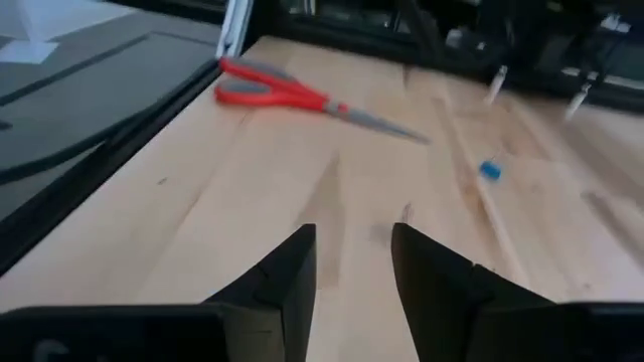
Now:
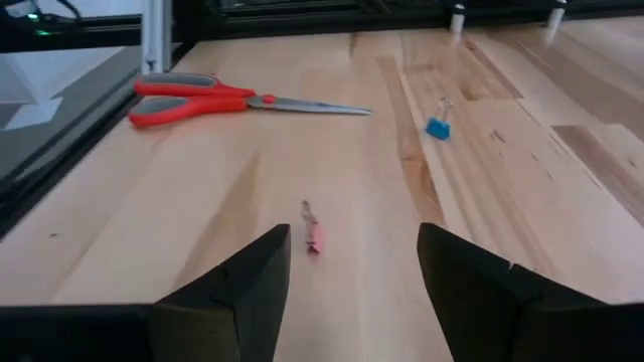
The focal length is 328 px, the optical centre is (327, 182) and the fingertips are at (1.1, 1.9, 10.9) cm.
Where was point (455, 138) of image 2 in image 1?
[503, 182]
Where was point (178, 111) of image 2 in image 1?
[263, 97]
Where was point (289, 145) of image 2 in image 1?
[363, 154]
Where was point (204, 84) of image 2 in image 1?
[285, 79]
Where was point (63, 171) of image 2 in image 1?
[161, 125]
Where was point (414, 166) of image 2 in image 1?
[472, 198]
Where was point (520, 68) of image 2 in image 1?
[551, 137]
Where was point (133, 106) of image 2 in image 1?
[213, 81]
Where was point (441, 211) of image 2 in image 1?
[497, 239]
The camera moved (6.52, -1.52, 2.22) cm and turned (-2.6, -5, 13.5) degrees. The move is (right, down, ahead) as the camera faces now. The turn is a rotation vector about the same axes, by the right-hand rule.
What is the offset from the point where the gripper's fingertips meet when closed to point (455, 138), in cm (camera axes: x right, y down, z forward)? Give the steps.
In image 1: (503, 182)
Lens distortion: small
Without the rotation = (503, 182) rotated by (2.6, 5, -13.5) degrees = (535, 120)
Shift in x = 535 − 455 = 80 px
Pixels from centre = 535 − 327 = 208 px
Depth = (focal length × move right − pixels from centre × move ahead) ÷ shift = (328 × 6.52 − 208 × 2.22) ÷ 80 = (2138.56 − 461.76) ÷ 80 = 1676.8 ÷ 80 = 21.0 cm
Right of the camera = (x − centre x) × depth ÷ focal length = (455 − 327) × 21.0 ÷ 328 = 8.2 cm
Down from the camera = (y − centre y) × depth ÷ focal length = (138 − 182) × 21.0 ÷ 328 = -2.8 cm
Offset = (right, down, depth) − fingertips = (8.2, -2.8, 21.0) − (1.1, 1.9, 10.9) = (7.1, -4.7, 10.1) cm
Between the fingers? no
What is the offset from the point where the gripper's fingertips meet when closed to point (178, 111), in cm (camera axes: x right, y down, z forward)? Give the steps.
In image 1: (263, 97)
Lens distortion: small
Without the rotation = (263, 97) rotated by (2.6, 5, -13.5) degrees = (272, 96)
Shift in x = 272 − 178 = 94 px
Pixels from centre = 272 − 327 = -55 px
Depth = (focal length × move right − pixels from centre × move ahead) ÷ shift = (328 × 6.52 − (-55) × 2.22) ÷ 94 = (2138.56 − (-122.1)) ÷ 94 = 2260.66 ÷ 94 = 24.0 cm
Right of the camera = (x − centre x) × depth ÷ focal length = (178 − 327) × 24.0 ÷ 328 = -10.9 cm
Down from the camera = (y − centre y) × depth ÷ focal length = (111 − 182) × 24.0 ÷ 328 = -5.2 cm
Offset = (right, down, depth) − fingertips = (-10.9, -5.2, 24.0) − (1.1, 1.9, 10.9) = (-12.0, -7.1, 13.1) cm
Between the fingers? no
